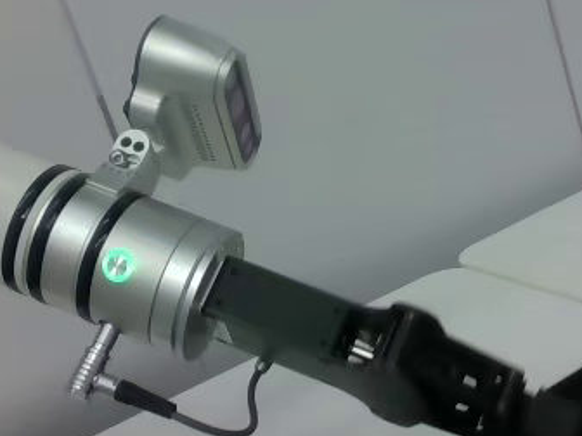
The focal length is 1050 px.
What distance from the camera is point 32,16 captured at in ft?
2.44

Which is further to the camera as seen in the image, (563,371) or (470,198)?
(470,198)

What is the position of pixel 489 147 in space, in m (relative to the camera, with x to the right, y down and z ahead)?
(0.171, -0.061, 0.903)

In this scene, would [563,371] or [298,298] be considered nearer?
[298,298]

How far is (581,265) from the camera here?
0.76 metres

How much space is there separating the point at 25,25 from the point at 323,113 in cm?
24.1

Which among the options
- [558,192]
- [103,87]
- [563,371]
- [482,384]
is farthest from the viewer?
[558,192]

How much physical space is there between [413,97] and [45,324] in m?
0.34

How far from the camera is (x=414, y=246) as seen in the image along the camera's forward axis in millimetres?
894

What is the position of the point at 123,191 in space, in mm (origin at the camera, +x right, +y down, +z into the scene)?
(-76, -12, 475)

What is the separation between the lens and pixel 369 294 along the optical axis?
885 mm

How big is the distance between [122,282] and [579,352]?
31.0 centimetres

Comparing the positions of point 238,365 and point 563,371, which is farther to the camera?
point 238,365

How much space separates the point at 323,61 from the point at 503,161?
7.63 inches

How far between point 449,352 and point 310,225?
0.42 meters

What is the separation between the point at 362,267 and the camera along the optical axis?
87.9 cm

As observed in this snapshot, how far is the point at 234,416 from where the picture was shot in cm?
71.1

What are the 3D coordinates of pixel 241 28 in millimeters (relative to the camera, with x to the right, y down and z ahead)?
(-38, -146, 801)

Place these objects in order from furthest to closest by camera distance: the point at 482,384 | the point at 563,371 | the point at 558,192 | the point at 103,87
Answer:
the point at 558,192, the point at 103,87, the point at 563,371, the point at 482,384

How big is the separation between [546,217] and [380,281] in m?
0.15

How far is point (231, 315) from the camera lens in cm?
44.6

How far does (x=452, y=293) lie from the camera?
787 mm

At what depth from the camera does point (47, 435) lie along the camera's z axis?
2.622ft
